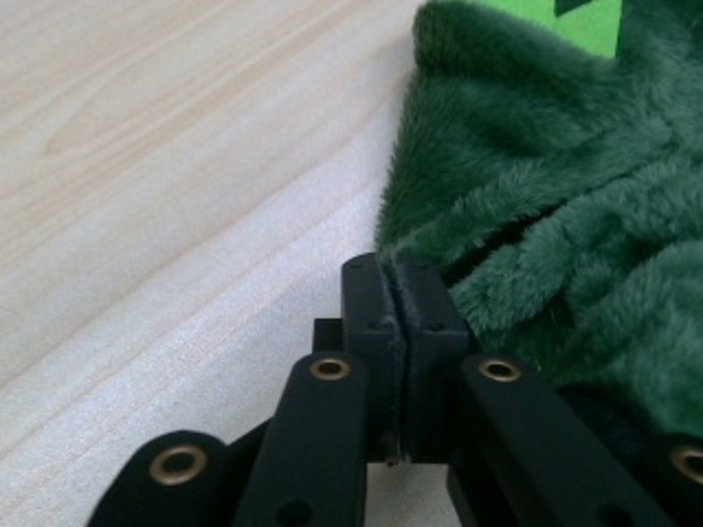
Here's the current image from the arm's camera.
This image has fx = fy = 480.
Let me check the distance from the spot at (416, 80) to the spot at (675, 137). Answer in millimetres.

63 mm

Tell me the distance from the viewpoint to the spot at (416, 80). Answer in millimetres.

I'd say 129 mm.

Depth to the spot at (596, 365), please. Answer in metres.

I'd estimate 0.083 m.

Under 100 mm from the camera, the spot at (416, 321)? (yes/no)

yes

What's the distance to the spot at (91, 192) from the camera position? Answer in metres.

It's 0.129 m away.

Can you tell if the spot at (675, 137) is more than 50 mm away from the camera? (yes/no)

yes

